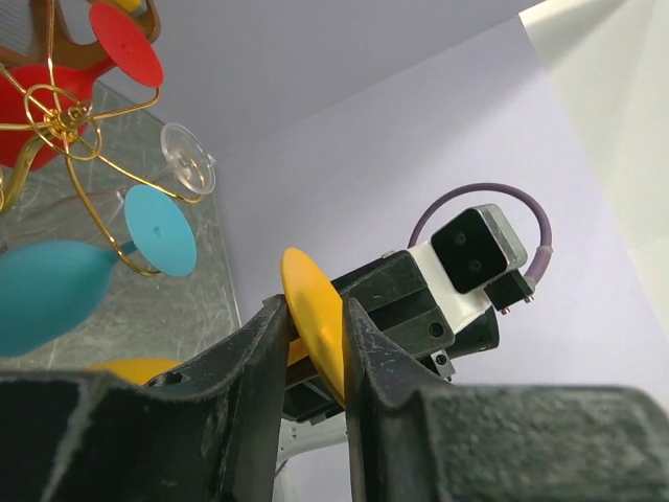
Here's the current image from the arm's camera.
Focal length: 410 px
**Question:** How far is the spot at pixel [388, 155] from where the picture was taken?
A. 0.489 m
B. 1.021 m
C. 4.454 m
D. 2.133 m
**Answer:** B.

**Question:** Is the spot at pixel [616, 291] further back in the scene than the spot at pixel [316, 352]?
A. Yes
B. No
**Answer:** A.

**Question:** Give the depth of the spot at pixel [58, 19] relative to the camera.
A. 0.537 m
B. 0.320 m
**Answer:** A.

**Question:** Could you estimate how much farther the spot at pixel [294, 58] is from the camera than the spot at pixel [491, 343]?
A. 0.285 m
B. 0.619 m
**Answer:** B.

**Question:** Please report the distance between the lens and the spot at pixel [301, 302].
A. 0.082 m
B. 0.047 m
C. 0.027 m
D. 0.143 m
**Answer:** D.

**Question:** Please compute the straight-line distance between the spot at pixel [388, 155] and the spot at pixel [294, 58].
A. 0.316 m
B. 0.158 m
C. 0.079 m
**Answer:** A.

